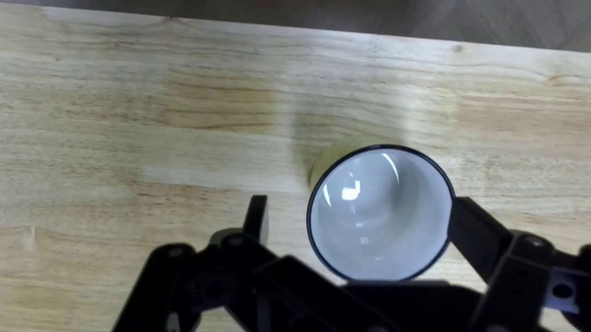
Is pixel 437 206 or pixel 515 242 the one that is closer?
pixel 515 242

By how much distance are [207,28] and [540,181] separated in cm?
31.5

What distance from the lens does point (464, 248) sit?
0.478 ft

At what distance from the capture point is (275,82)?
11.09 inches

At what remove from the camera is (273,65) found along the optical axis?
0.278 m

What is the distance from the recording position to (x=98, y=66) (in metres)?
0.280

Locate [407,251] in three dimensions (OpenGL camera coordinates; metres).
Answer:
(0.078, -0.059, -0.242)

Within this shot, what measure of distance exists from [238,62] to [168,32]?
61 millimetres

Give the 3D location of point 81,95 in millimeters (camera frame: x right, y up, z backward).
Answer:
(-181, 61, -285)

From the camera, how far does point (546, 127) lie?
28.9 cm

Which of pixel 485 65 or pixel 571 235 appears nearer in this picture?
pixel 485 65

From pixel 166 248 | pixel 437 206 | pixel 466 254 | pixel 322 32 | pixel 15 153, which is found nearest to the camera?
pixel 166 248

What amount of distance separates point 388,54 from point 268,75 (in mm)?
100

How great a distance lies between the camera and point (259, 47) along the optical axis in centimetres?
27.5

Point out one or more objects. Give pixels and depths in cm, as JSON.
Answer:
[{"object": "mug", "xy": [376, 212], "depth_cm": 29.6}]

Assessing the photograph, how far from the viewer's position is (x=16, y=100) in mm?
286

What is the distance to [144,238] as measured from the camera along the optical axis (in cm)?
31.3

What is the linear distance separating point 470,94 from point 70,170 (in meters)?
0.351
